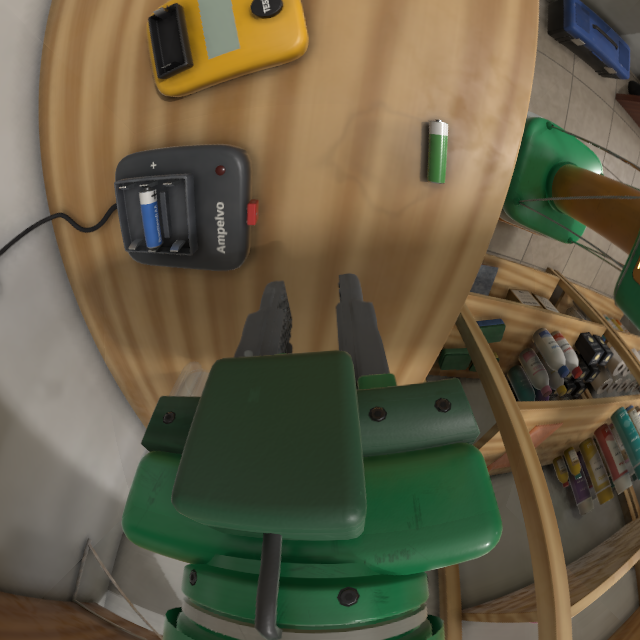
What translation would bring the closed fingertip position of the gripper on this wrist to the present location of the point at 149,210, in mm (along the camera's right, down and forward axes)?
(-129, -72, 16)

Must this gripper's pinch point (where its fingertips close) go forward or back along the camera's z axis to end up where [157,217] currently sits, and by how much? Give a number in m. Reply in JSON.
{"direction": "forward", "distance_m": 0.026}

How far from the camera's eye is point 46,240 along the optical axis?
0.212 meters

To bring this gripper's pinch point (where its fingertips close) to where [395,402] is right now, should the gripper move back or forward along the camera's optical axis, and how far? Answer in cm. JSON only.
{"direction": "back", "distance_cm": 8.9}

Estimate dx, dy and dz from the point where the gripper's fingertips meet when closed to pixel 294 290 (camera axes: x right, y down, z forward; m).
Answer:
(-0.021, -0.015, 0.102)

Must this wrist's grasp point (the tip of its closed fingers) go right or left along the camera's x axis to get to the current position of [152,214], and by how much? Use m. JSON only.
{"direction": "left", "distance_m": 0.128}

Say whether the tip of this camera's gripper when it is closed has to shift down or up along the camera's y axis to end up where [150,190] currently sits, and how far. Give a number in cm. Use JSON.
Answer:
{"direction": "up", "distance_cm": 8.6}

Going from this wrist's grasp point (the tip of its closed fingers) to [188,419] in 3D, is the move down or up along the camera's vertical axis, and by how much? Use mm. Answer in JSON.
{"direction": "down", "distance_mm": 42}

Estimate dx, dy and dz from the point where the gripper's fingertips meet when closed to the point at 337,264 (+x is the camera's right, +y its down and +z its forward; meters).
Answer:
(0.019, -0.037, 0.083)

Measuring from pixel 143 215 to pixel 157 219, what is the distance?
1.3 centimetres

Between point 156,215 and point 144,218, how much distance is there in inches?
0.40

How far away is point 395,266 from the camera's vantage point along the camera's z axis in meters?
0.237

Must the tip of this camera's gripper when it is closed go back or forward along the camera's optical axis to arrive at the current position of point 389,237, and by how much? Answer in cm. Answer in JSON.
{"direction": "forward", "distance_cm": 6.3}

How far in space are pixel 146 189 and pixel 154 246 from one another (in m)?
0.048

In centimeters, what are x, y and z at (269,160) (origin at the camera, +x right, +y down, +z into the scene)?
(-3.9, -12.4, 18.7)

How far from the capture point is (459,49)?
114mm

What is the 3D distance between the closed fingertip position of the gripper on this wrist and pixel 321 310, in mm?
115

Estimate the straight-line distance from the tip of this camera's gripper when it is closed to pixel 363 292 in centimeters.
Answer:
10.9

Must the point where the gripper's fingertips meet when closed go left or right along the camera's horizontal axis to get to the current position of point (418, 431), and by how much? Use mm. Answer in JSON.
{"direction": "right", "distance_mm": 27}

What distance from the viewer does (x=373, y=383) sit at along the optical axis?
0.278 ft
